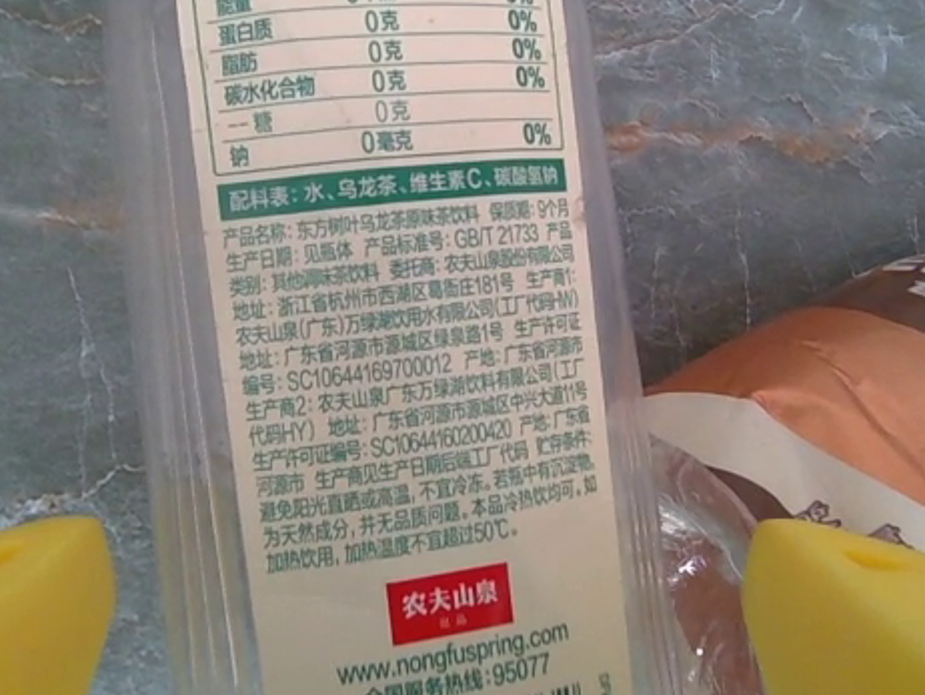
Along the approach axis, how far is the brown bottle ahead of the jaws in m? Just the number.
0.021
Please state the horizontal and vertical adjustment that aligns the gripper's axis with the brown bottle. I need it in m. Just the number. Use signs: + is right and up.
[0.061, 0.007]
